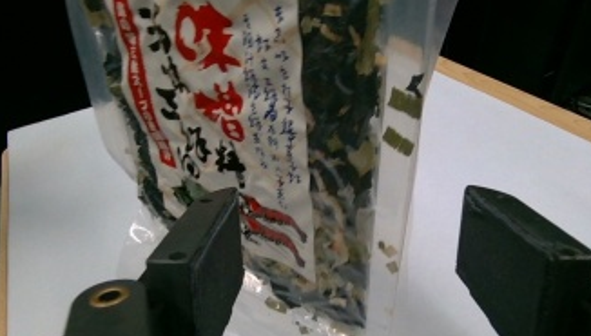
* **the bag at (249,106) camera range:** 14.2 centimeters
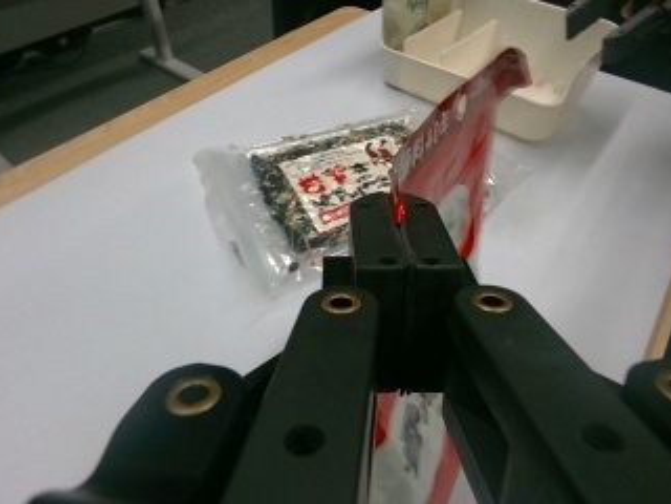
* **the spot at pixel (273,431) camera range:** 5.4 centimeters
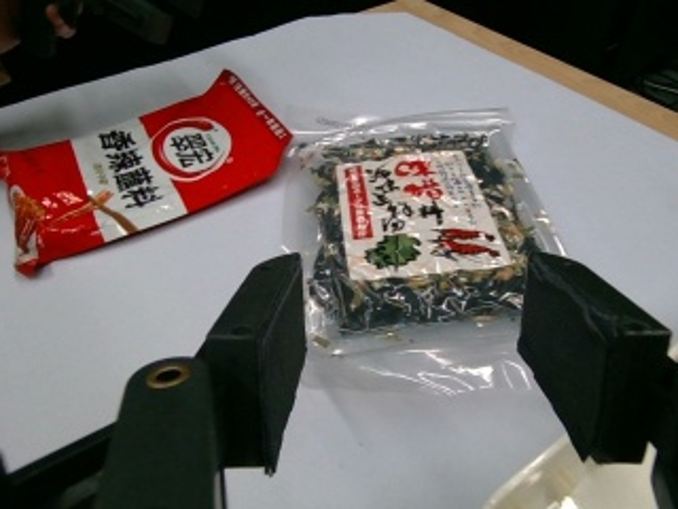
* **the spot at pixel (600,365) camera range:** 6.9 centimeters
